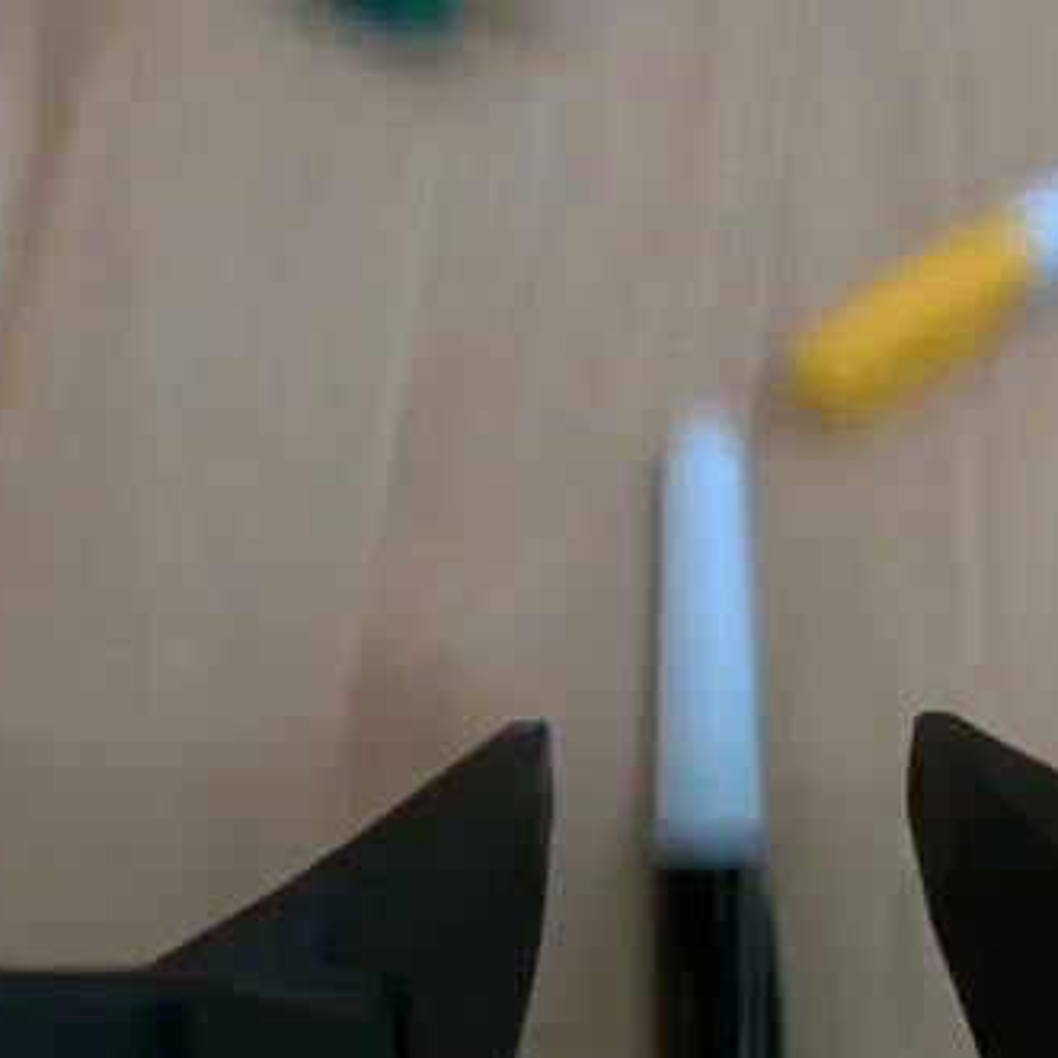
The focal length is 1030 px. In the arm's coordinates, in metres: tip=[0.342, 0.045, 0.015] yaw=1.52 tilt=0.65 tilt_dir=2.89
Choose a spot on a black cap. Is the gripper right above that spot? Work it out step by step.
Black cap: at (717, 998)
Spot straight below the gripper: (694, 766)
Gap right in the picture ≈ 0.003 m
Gap up in the picture ≈ -0.026 m
Picture right, in the arm's axes = (cos(yaw), sin(yaw)) = (cos(1.52), sin(1.52)) = (0.051, 0.999)
Picture up, in the arm's axes = (-sin(yaw), cos(yaw)) = (-0.999, 0.051)
Move = gap right × picture right + gap up × picture up = 0.003 × (0.051, 0.999) + (-0.026) × (-0.999, 0.051) = (0.026, 0.002) m
New position = tip + move = (0.342, 0.045) + (0.026, 0.002) = (0.368, 0.047) m
Distance to move = √(0.026² + 0.002²) = 0.026 m
Lined up (within 0.02 m)? 0.026 ≥ 0.02, so no
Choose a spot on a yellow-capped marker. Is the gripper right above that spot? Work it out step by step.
Yellow-capped marker: at (998, 263)
Spot straight below the gripper: (694, 766)
Gap right in the picture ≈ 0.045 m
Gap up in the picture ≈ 0.071 m
Picture right, in the arm's axes = (cos(yaw), sin(yaw)) = (cos(1.52), sin(1.52)) = (0.051, 0.999)
Picture up, in the arm's axes = (-sin(yaw), cos(yaw)) = (-0.999, 0.051)
Move = gap right × picture right + gap up × picture up = 0.045 × (0.051, 0.999) + 0.071 × (-0.999, 0.051) = (-0.069, 0.049) m
New position = tip + move = (0.342, 0.045) + (-0.069, 0.049) = (0.273, 0.094) m
Distance to move = √((-0.069)² + 0.049²) = 0.085 m
Lined up (within 0.02 m)? 0.085 ≥ 0.02, so no
